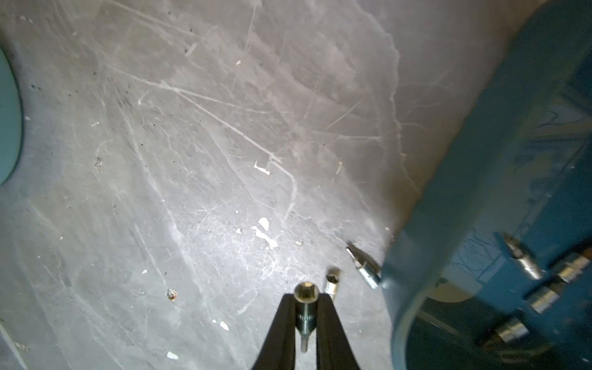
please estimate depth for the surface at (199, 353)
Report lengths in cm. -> About 18.7 cm.
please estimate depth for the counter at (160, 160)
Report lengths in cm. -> About 15.8 cm.
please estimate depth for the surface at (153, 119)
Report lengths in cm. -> About 15.3 cm.
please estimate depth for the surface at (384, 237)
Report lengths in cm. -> About 15.9 cm.
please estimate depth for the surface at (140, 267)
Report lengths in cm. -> About 17.5 cm.
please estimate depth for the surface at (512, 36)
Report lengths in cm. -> About 13.2 cm.
